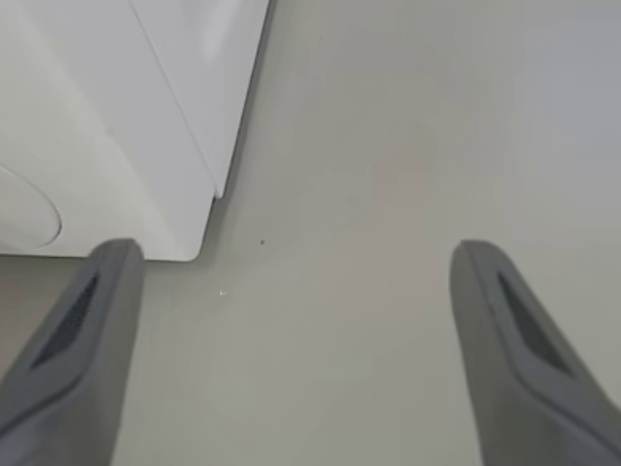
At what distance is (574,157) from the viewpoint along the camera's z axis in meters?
0.376

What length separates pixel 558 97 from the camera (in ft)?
1.299

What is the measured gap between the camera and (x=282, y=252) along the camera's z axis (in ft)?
1.245

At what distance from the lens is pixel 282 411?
1.112 feet

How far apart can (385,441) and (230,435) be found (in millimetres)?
65

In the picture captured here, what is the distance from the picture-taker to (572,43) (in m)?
0.411

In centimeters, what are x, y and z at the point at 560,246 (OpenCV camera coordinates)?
(10.9, 0.5, 35.4)

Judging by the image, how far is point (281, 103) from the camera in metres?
0.430

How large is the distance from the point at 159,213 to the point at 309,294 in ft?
0.274

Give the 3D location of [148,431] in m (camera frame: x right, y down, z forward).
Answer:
(-0.070, 0.085, 0.345)

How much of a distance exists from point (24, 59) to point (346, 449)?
19.6cm

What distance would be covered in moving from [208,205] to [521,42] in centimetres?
19.2

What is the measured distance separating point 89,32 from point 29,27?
0.029 meters

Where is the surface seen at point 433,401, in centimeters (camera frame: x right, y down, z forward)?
(4.9, 6.7, 32.9)

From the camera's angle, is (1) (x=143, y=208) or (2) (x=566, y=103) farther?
(2) (x=566, y=103)

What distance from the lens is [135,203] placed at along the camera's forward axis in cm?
31.6

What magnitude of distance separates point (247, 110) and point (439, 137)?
0.108 metres

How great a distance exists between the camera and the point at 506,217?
36.7 cm

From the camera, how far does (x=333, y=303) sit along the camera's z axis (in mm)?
361
